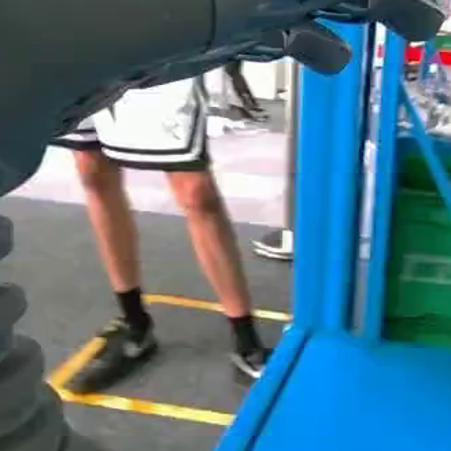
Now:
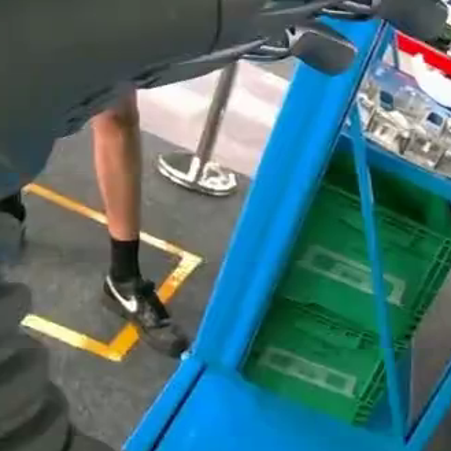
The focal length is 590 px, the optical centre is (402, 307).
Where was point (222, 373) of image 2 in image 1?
[328, 334]
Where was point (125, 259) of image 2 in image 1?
[244, 333]
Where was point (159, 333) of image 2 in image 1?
hidden
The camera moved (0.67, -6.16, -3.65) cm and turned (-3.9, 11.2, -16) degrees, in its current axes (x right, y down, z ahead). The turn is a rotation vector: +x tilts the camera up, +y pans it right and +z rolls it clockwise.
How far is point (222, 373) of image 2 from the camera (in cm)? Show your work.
In image 1: (328, 334)
Lens distortion: small
Without the rotation = (328, 334) rotated by (3.9, -11.2, 16) degrees = (209, 256)
Disparity in y = 256 − 373 = -117 px
Pixels from centre = 256 − 307 = -51 px
Depth = (focal length × move down − pixels from centre × move ahead) / disparity = (590 × (-6.16) − (-51) × (-3.65)) / (-117) = (-3634.4 − 186.15) / (-117) = -3820.55 / (-117) = 32.7 cm
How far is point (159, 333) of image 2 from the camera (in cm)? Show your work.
In image 1: hidden, so can't triangulate
Depth by eye ≈ 136.3 cm
